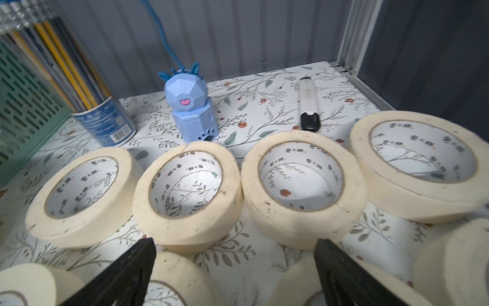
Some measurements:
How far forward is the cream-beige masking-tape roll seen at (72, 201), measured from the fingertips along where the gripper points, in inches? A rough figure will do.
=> 4 inches
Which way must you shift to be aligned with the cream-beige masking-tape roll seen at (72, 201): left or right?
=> left
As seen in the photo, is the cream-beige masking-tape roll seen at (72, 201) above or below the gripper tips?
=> above
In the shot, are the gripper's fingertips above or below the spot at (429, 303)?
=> above
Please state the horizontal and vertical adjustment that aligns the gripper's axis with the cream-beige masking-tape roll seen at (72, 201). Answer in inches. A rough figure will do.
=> 9 inches left, 3 inches down
